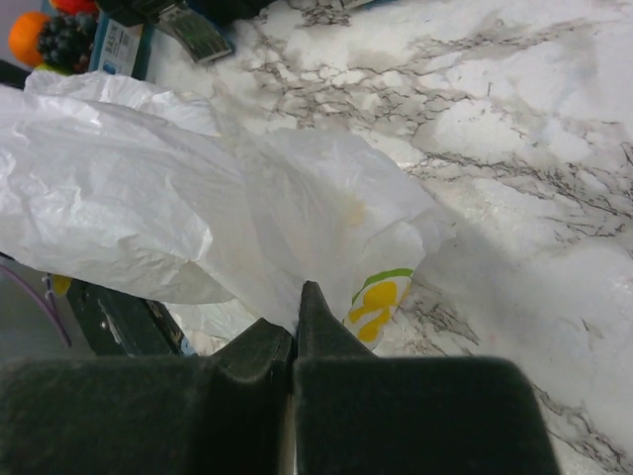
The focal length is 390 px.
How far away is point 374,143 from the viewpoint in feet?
1.11

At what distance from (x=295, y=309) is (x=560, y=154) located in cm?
23.2

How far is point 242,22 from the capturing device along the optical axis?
468 mm

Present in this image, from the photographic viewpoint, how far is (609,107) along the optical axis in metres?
0.24

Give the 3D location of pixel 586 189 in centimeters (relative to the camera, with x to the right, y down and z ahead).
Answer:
(17.0, -3.2, 24.4)

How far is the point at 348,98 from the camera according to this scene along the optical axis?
14.24 inches

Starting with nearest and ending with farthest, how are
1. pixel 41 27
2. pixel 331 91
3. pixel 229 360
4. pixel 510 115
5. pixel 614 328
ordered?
pixel 229 360, pixel 614 328, pixel 510 115, pixel 331 91, pixel 41 27

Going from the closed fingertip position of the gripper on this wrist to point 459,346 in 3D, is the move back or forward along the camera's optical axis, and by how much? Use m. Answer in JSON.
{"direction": "forward", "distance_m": 0.126}

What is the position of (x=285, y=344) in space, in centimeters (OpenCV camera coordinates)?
(-0.8, 2.4, 8.7)

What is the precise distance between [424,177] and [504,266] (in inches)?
3.58

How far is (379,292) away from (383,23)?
0.28 metres

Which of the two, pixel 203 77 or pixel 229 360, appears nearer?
pixel 229 360

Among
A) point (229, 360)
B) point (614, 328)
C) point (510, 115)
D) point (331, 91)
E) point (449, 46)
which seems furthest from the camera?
point (331, 91)

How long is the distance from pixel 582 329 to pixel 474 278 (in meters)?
0.07

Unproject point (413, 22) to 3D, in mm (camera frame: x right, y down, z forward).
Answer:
(82, -188, 333)

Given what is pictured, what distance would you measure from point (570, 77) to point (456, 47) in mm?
89

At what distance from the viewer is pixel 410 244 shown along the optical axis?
7.06 inches

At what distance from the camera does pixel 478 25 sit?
300 millimetres

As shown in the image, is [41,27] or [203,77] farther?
[41,27]

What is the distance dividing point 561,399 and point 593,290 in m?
0.07

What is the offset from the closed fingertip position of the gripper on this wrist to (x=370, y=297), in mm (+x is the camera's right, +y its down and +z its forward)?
(29, 6, 22)

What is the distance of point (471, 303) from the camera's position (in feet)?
0.90

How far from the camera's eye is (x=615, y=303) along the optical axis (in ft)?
0.75

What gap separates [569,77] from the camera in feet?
0.85

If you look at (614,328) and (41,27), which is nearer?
(614,328)

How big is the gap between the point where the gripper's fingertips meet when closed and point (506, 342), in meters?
0.18

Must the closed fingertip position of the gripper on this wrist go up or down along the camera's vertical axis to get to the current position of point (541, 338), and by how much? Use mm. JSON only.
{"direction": "down", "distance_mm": 44}
